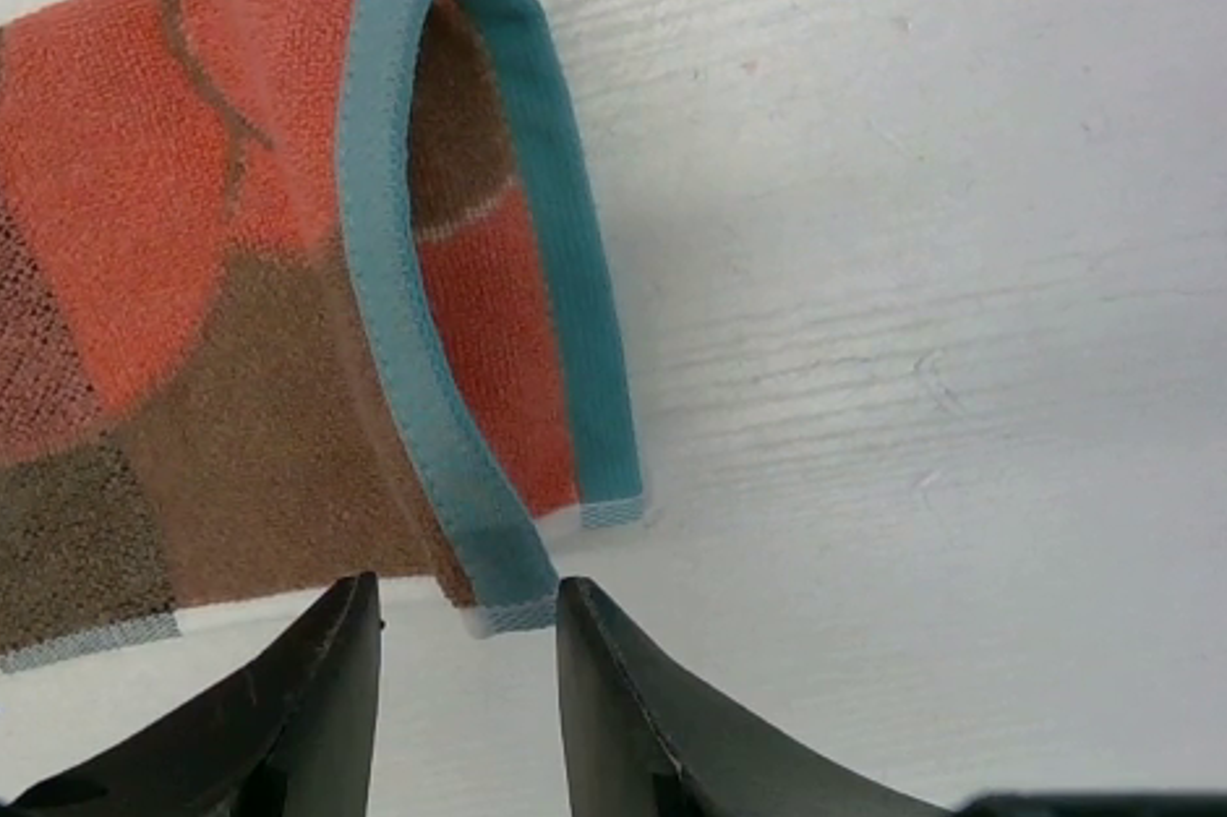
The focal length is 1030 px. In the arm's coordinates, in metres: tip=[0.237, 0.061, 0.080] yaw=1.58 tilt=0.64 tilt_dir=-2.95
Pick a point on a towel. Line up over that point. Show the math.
Towel: at (11, 385)
Going straight down, the gripper lands at: (471, 588)
Gap right in the image ≈ -0.108 m
Gap up in the image ≈ 0.019 m
Image right, in the arm's axes = (cos(yaw), sin(yaw)) = (cos(1.58), sin(1.58)) = (-0.009, 1.000)
Image up, in the arm's axes = (-sin(yaw), cos(yaw)) = (-1.000, -0.009)
Move = gap right × image right + gap up × image up = -0.108 × (-0.009, 1.000) + 0.019 × (-1.000, -0.009) = (-0.018, -0.108) m
New position = tip + move = (0.237, 0.061) + (-0.018, -0.108) = (0.219, -0.047) m
Distance to move = √((-0.018)² + (-0.108)²) = 0.109 m
Lined up before moving (within 0.02 m)? 0.109 ≥ 0.02, so no
